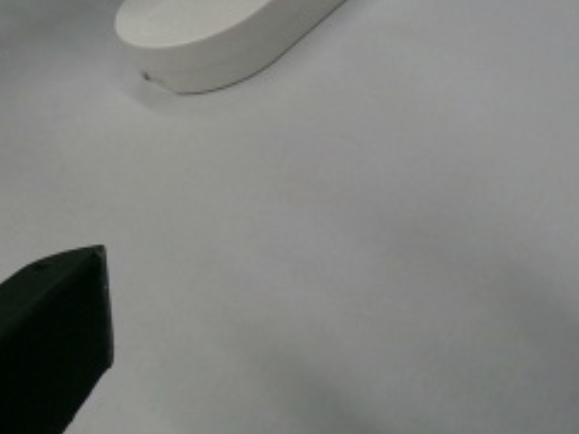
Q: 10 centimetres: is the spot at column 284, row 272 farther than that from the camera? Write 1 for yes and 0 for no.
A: 1
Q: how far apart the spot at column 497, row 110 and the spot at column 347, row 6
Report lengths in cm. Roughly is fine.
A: 12
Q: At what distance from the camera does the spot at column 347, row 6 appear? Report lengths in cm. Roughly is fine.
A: 29
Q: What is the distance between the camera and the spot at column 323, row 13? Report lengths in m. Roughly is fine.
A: 0.28
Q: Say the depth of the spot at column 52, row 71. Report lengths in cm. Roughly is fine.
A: 34
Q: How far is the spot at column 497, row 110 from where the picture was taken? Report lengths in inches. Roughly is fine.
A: 8
